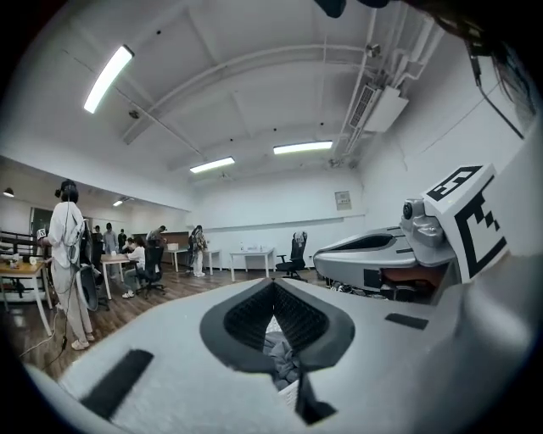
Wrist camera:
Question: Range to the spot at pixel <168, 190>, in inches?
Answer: The camera is separated from the spot at pixel <168, 190> by 130.7in.

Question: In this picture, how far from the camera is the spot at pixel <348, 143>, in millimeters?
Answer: The spot at pixel <348, 143> is at a depth of 2734mm.

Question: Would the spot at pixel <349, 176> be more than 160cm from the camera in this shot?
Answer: yes

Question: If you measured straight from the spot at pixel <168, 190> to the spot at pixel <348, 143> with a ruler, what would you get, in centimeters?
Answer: From the spot at pixel <168, 190> to the spot at pixel <348, 143> it is 530.8cm.

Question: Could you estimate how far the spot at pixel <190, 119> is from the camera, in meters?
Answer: The estimated depth of the spot at pixel <190, 119> from the camera is 2.046m.

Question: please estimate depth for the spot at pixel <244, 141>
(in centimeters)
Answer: The depth of the spot at pixel <244, 141> is 291.3cm.

